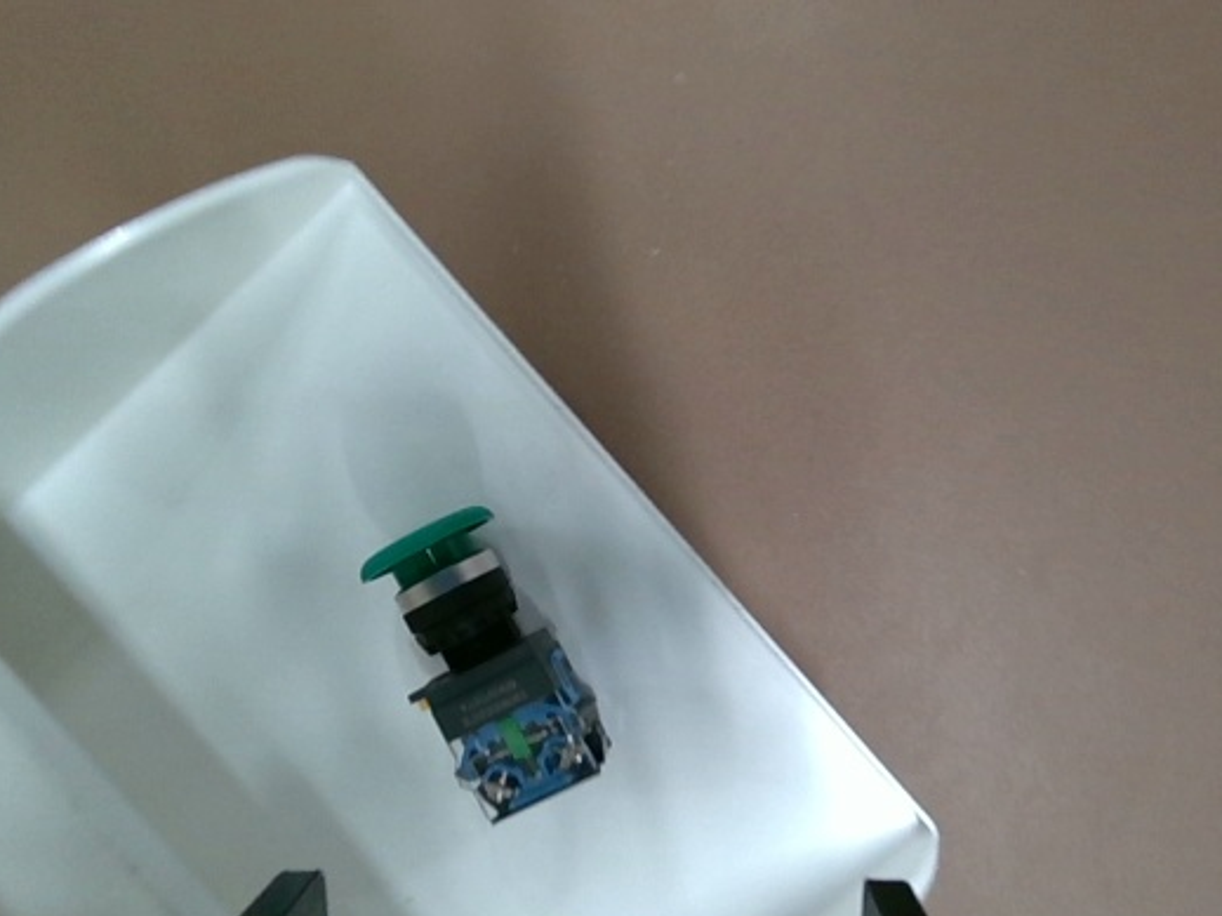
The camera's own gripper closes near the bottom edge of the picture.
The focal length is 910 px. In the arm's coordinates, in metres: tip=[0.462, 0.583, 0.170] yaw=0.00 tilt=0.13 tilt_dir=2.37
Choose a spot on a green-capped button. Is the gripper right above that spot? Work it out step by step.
Green-capped button: pixel (481, 672)
Where the gripper would land: (653, 771)
Error right in the image: about -0.042 m
Error up in the image: about 0.032 m
Image right, in the arm's axes = (cos(yaw), sin(yaw)) = (cos(0.00), sin(0.00)) = (1.000, 0.000)
Image up, in the arm's axes = (-sin(yaw), cos(yaw)) = (0.000, 1.000)
Move = error right * image right + error up * image up = -0.042 * (1.000, 0.000) + 0.032 * (0.000, 1.000) = (-0.042, 0.032) m
Target = tip + move = (0.462, 0.583) + (-0.042, 0.032) = (0.420, 0.615) m
Length of the move = sqrt((-0.042)^2 + 0.032^2) = 0.053 m
Lined up (within 0.02 m)? 0.053 >= 0.02, so no
